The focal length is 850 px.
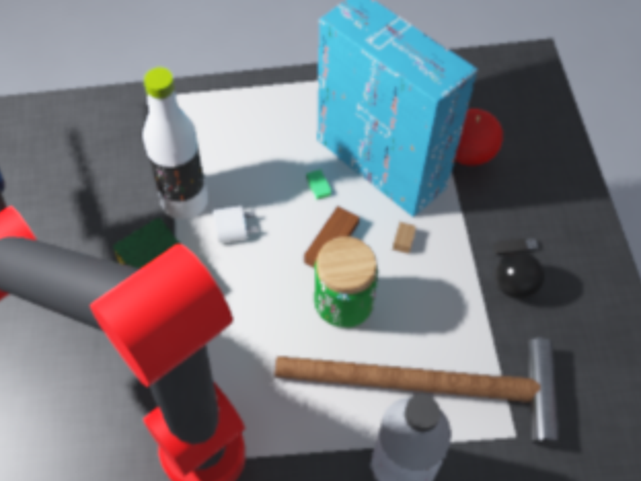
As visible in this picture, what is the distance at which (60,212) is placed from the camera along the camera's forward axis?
105.2cm

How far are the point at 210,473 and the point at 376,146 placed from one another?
1.372 ft

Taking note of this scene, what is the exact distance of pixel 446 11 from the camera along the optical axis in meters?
2.395

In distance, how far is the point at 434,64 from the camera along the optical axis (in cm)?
89.2

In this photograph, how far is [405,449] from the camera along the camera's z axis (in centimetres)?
77.3

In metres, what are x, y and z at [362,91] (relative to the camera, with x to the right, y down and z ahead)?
(0.046, -0.166, 0.955)

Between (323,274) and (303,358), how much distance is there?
102 mm

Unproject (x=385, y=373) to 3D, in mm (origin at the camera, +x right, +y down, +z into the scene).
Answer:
(69, 142, 927)

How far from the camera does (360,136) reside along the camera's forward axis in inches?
40.28

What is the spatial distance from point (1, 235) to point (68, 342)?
262 millimetres

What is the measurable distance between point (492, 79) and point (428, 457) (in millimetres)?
584

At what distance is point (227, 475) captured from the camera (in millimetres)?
858

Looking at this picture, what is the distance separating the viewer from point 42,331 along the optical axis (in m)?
0.968

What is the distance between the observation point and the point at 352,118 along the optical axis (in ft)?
3.312

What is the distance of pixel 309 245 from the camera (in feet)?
3.321

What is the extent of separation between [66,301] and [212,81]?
0.605m

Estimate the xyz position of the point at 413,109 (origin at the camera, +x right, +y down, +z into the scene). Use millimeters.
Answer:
(97, -137, 905)

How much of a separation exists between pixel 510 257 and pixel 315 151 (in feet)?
0.939
